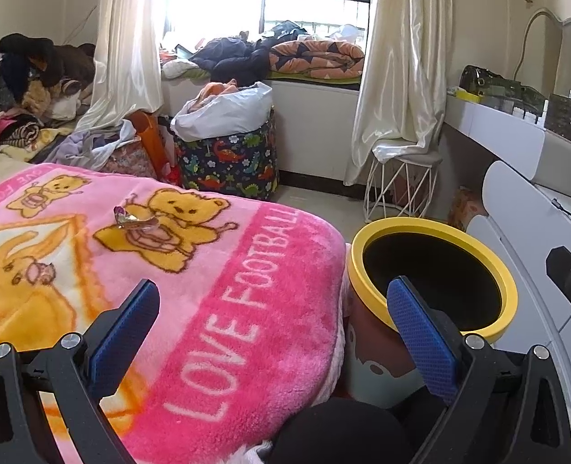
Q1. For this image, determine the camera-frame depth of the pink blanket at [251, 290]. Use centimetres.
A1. 32.8 cm

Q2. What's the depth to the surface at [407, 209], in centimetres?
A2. 133.5 cm

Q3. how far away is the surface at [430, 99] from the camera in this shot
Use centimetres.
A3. 105.9 cm

